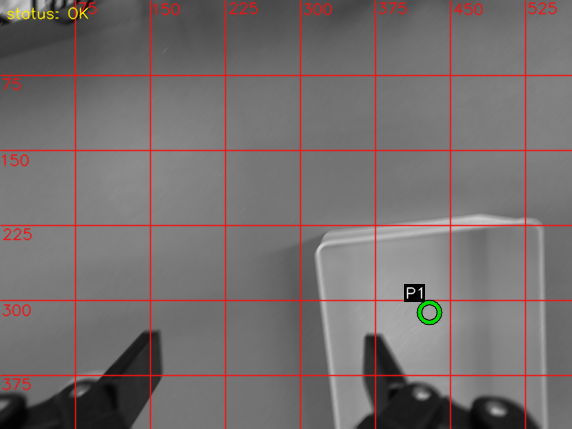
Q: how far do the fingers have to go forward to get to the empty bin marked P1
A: Roughly 0.298 m.
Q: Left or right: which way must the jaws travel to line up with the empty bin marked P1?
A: Right.
